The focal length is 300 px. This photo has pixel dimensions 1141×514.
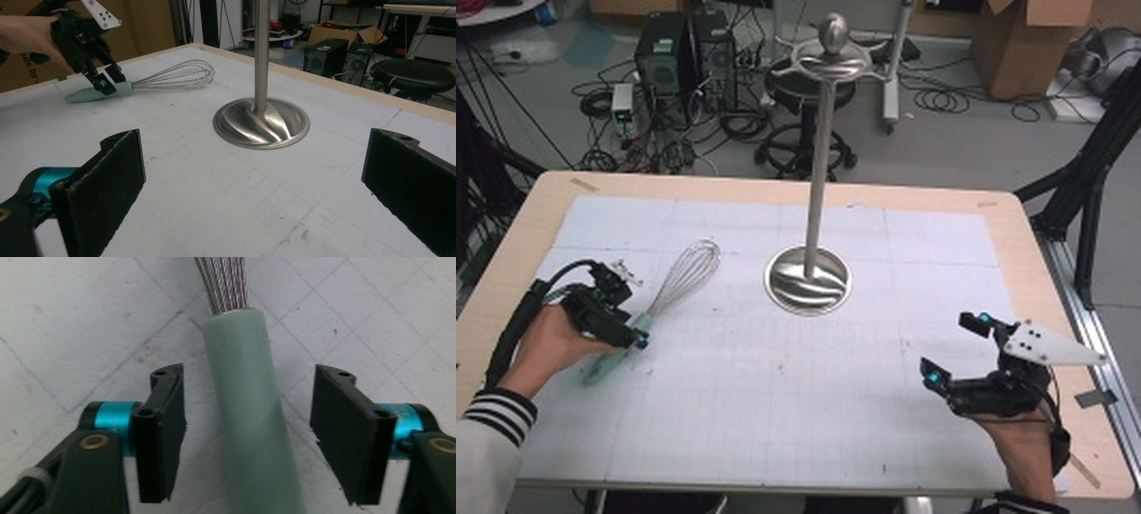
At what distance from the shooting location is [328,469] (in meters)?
0.12

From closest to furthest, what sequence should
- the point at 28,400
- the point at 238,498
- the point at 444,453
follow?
the point at 444,453, the point at 238,498, the point at 28,400

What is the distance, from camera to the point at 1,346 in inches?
4.80

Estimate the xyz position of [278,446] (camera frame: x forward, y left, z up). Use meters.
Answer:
(0.092, -0.015, -0.018)

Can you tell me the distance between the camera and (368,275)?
12.6 centimetres

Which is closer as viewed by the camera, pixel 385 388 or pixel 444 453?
pixel 444 453

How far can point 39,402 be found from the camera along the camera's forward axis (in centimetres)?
12.1

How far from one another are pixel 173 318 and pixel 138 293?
0.02 metres

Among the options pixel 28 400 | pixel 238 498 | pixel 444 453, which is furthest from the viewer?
pixel 28 400

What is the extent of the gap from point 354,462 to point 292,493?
0.077 feet

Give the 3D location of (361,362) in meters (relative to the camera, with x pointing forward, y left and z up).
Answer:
(0.124, -0.055, 0.009)

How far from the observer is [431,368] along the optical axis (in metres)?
0.12

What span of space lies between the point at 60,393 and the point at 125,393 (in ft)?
0.09

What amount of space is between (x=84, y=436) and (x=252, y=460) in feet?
0.17

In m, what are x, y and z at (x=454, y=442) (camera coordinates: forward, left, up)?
(0.068, -0.050, -0.012)

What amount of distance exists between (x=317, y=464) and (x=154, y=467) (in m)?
0.08

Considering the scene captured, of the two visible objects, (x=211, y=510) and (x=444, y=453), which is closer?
(x=444, y=453)

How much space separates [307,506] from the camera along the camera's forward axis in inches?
4.82

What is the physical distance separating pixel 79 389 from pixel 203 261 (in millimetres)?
71

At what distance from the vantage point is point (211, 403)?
0.403 ft

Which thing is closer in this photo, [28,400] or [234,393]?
[234,393]

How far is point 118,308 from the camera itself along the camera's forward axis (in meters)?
0.12

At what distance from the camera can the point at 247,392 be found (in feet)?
0.33
